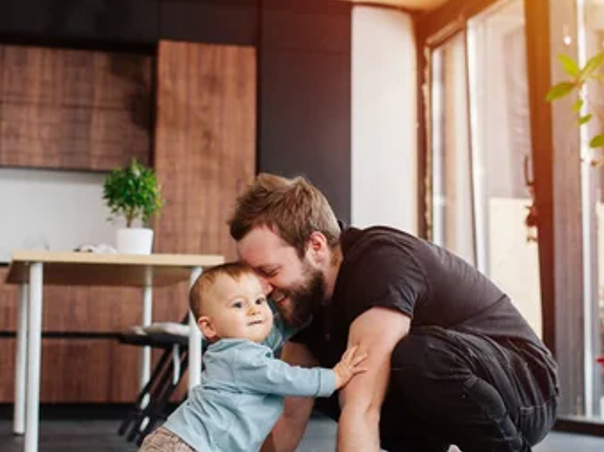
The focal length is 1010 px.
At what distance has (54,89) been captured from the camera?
660 centimetres

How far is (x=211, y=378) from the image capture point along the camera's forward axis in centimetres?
188

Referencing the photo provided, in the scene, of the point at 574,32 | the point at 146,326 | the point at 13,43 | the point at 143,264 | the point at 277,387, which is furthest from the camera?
the point at 13,43

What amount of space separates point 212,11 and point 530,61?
221cm

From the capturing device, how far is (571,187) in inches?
210

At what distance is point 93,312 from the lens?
6.31 m

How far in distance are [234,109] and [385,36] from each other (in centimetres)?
128

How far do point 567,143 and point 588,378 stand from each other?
4.05ft

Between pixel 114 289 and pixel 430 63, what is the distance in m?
2.70

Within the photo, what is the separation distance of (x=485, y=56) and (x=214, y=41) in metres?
1.77

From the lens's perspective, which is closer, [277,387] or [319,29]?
[277,387]

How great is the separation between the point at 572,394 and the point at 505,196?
1.36 meters

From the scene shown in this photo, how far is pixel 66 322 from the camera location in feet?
20.6

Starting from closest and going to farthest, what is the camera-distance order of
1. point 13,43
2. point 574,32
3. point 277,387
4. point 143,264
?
1. point 277,387
2. point 143,264
3. point 574,32
4. point 13,43

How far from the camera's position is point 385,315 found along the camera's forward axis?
1.86 metres

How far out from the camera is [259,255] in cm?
196

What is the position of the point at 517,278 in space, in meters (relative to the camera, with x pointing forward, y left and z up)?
(5.82, -1.24, -0.30)

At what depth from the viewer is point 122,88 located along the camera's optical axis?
673cm

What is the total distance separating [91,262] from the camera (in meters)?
3.73

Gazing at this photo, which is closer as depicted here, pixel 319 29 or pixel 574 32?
pixel 574 32

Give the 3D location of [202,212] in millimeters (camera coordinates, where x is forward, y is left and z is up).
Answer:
(6463, 639, 85)

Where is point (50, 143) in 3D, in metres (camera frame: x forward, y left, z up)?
(6.56, 1.63, 0.54)

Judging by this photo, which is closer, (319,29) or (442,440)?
(442,440)
